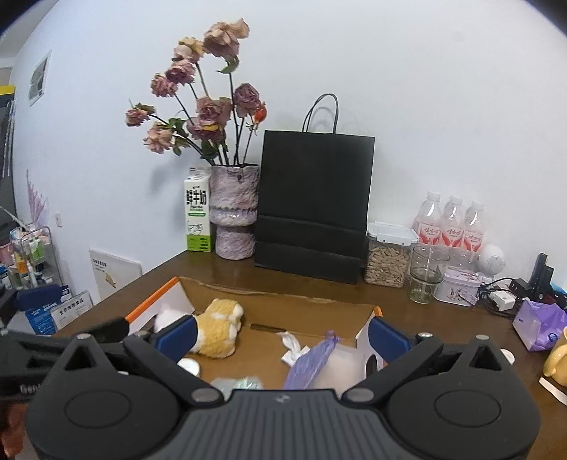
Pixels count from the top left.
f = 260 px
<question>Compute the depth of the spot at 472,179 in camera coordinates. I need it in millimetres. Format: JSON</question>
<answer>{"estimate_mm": 516}</answer>
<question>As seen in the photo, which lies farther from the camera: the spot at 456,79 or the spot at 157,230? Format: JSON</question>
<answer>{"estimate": "spot at 157,230"}</answer>
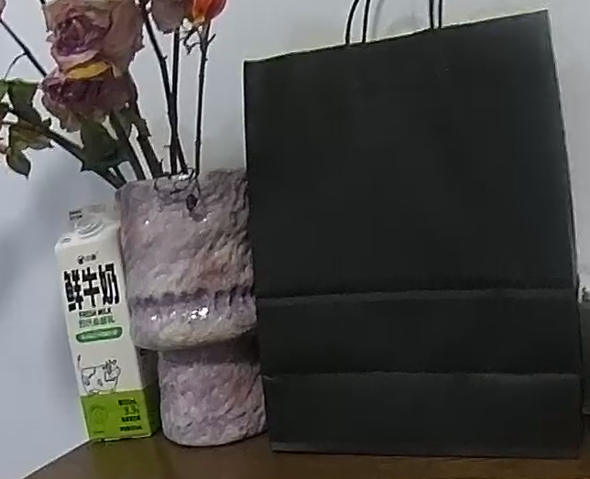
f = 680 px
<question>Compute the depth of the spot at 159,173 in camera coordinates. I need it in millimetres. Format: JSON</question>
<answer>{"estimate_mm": 585}</answer>
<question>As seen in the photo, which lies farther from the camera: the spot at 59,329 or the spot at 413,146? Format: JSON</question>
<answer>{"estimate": "spot at 59,329"}</answer>
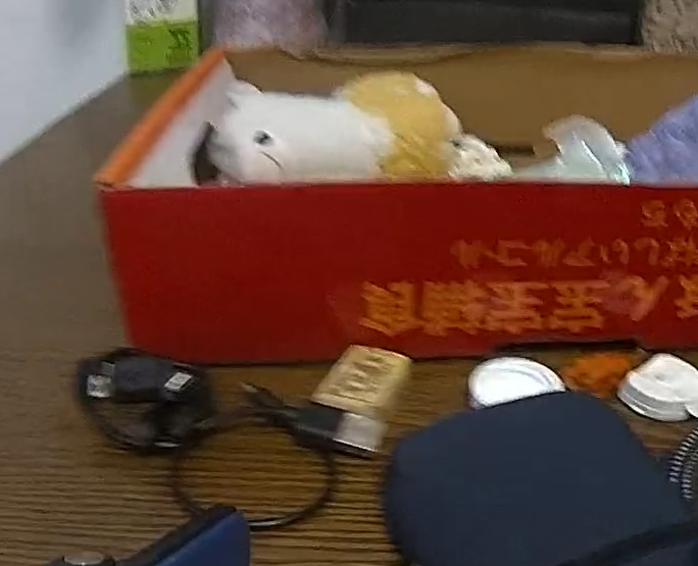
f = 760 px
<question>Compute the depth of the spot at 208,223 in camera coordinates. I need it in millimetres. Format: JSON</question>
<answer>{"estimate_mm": 246}</answer>
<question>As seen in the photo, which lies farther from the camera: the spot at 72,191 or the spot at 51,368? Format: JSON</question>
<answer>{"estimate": "spot at 72,191"}</answer>
